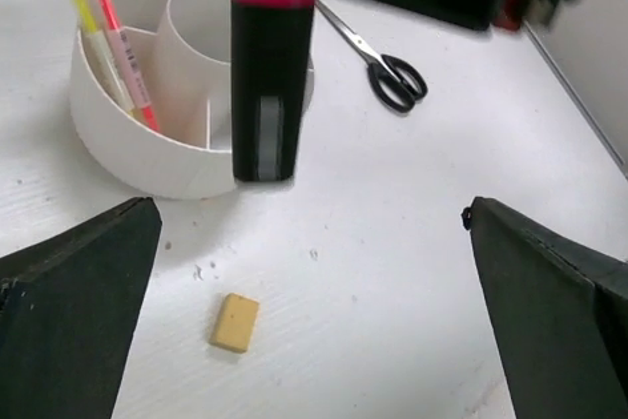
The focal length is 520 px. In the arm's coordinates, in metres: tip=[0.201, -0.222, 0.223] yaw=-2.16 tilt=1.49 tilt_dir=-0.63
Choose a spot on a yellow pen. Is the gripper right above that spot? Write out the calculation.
Yellow pen: pixel (112, 83)
Spot straight below the gripper: (157, 356)
Gap right in the picture ~ -0.064 m
Gap up in the picture ~ 0.125 m
Picture right, in the arm's axes = (cos(yaw), sin(yaw)) = (cos(-2.16), sin(-2.16)) = (-0.556, -0.831)
Picture up, in the arm's axes = (-sin(yaw), cos(yaw)) = (0.831, -0.556)
Move = gap right * picture right + gap up * picture up = -0.064 * (-0.556, -0.831) + 0.125 * (0.831, -0.556) = (0.139, -0.016) m
New position = tip + move = (0.201, -0.222) + (0.139, -0.016) = (0.340, -0.238) m
Distance to move = sqrt(0.139**2 + (-0.016)**2) = 0.140 m
Lined up (within 0.02 m)? 0.140 >= 0.02, so no
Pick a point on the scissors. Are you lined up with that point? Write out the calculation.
Scissors: pixel (399, 87)
Spot straight below the gripper: (157, 356)
Gap right in the picture ~ 0.186 m
Gap up in the picture ~ 0.272 m
Picture right, in the arm's axes = (cos(yaw), sin(yaw)) = (cos(-2.16), sin(-2.16)) = (-0.556, -0.831)
Picture up, in the arm's axes = (-sin(yaw), cos(yaw)) = (0.831, -0.556)
Move = gap right * picture right + gap up * picture up = 0.186 * (-0.556, -0.831) + 0.272 * (0.831, -0.556) = (0.123, -0.306) m
New position = tip + move = (0.201, -0.222) + (0.123, -0.306) = (0.324, -0.528) m
Distance to move = sqrt(0.123**2 + (-0.306)**2) = 0.330 m
Lined up (within 0.02 m)? 0.330 >= 0.02, so no
